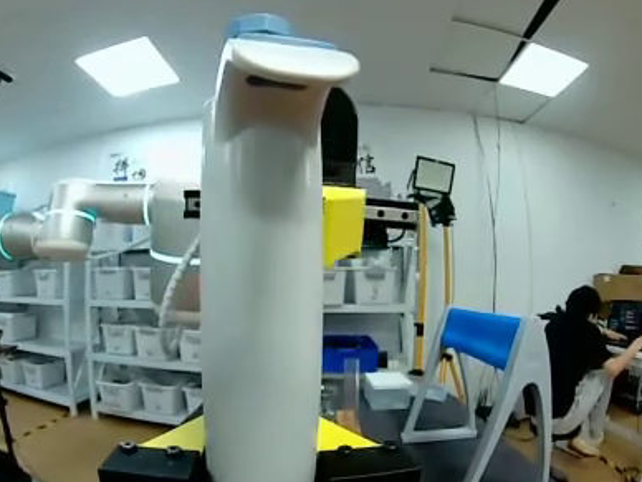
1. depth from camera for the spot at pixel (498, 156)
around 9.3 ft
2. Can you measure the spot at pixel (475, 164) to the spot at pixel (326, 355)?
around 6.8 ft
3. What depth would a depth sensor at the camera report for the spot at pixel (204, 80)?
around 7.9 ft
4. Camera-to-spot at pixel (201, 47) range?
around 6.6 ft
